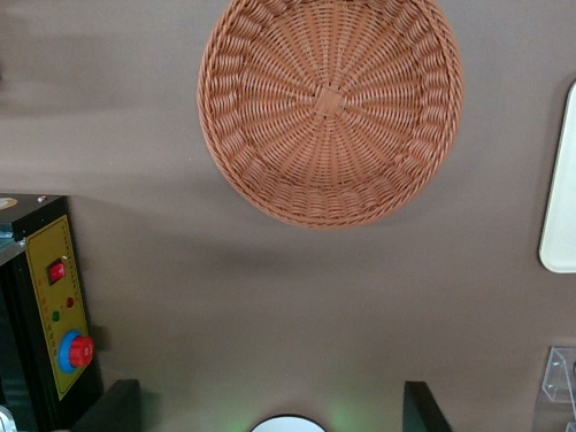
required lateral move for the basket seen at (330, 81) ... Right
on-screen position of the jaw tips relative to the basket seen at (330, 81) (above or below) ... Below
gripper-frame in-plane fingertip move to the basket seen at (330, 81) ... 4.0 cm right, 18.3 cm up
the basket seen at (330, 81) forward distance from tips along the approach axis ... 39.6 cm
